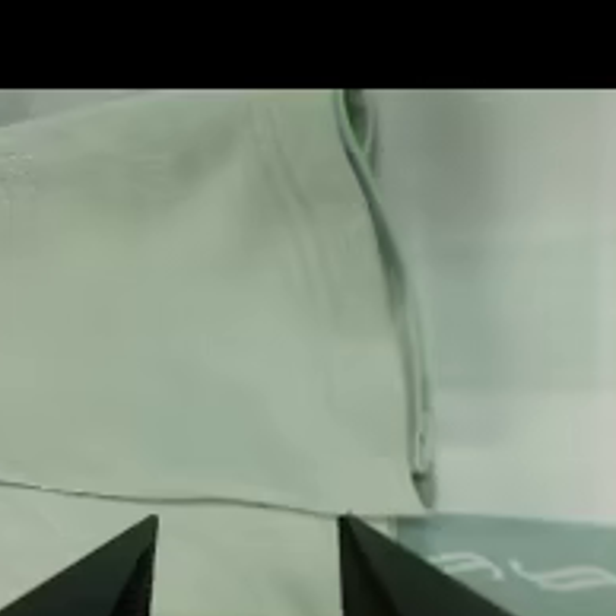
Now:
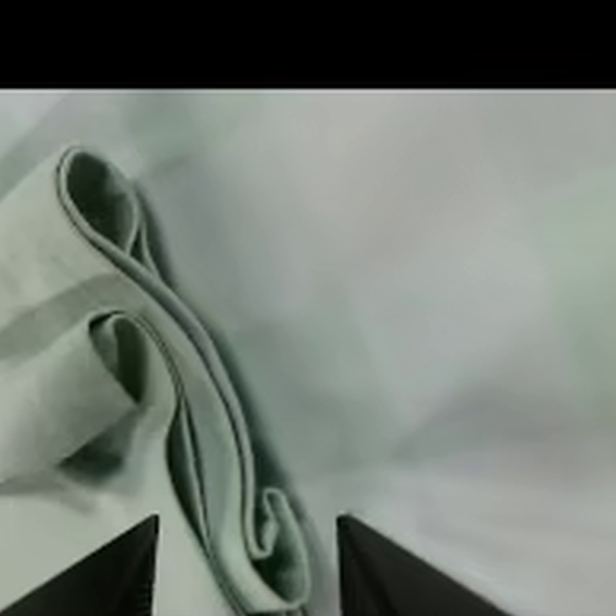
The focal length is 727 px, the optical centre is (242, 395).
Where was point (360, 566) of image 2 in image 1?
on the gripper
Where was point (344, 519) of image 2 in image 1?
on the gripper
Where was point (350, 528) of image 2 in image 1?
on the gripper
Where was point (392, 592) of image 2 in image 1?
on the gripper
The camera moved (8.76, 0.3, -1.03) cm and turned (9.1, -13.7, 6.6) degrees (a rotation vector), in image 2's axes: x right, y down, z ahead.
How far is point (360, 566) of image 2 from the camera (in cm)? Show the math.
Match in image 1: it moves with the camera, so can't triangulate
Depth by eye ~ 17.0 cm
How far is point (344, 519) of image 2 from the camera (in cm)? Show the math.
Match in image 1: it moves with the camera, so can't triangulate
Depth by eye ~ 19.2 cm
